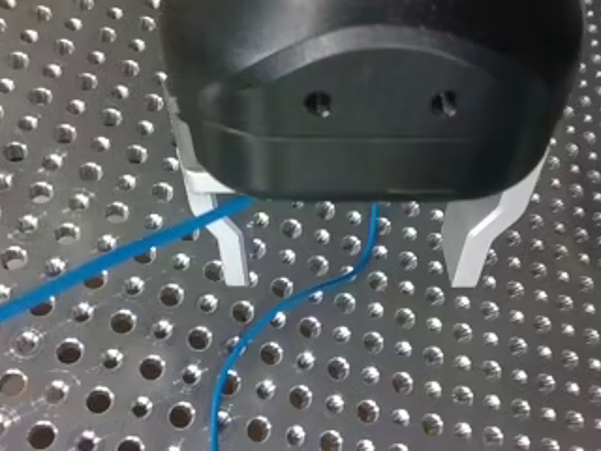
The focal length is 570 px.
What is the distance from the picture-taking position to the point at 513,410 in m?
0.248

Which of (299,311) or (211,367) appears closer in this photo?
(211,367)

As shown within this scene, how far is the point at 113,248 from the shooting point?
220mm

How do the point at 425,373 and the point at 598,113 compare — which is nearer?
the point at 425,373

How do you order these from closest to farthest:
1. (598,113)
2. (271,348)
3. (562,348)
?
(271,348), (562,348), (598,113)

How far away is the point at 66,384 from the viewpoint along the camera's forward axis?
19.5 centimetres

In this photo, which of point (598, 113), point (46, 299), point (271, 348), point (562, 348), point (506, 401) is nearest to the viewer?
point (46, 299)

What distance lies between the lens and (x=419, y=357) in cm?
24.2

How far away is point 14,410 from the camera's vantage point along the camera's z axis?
187mm

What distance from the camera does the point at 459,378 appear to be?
0.801 ft

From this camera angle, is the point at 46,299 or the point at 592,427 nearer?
the point at 46,299

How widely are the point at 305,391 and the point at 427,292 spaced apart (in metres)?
0.076

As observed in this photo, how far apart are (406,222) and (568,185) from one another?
110 mm

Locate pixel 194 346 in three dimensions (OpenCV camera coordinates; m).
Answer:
(-0.041, 0.046, 0.217)

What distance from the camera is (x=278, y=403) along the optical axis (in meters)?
0.215

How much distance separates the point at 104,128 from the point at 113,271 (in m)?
0.064

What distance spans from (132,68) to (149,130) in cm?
3.3

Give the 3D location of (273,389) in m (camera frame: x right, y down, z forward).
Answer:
(-0.010, 0.063, 0.217)

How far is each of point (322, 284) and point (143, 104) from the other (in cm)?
11.1

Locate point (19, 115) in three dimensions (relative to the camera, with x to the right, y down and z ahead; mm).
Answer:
(-112, -44, 232)

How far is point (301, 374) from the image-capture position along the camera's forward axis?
22.2 centimetres

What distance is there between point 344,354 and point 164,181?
0.104m

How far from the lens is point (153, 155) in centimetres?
24.4
